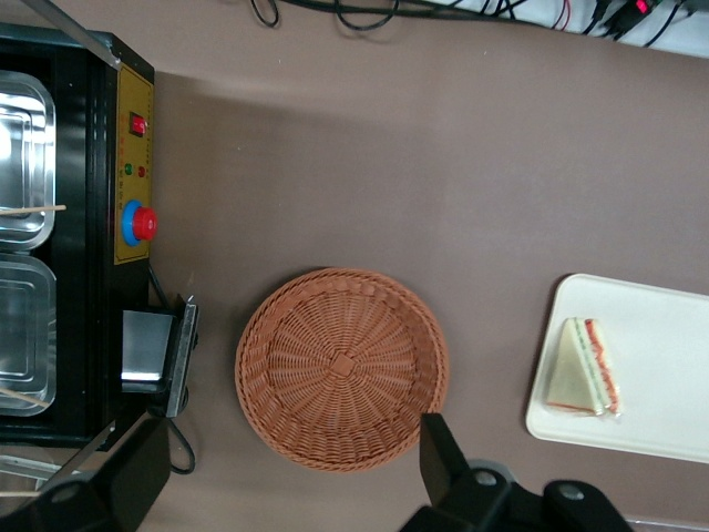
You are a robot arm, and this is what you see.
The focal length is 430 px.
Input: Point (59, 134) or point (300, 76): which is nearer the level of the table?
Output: Point (300, 76).
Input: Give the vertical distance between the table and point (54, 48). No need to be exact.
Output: 13 cm.
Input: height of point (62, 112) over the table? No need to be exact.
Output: 13 cm.
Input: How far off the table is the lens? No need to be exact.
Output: 62 cm.
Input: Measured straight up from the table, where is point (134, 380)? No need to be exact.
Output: 6 cm.
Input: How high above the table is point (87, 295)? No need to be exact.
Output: 13 cm.
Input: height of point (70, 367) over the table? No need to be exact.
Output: 13 cm.
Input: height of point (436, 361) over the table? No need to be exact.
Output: 5 cm.
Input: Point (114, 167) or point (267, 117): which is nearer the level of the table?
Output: Point (267, 117).
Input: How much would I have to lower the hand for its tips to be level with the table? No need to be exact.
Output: 47 cm.
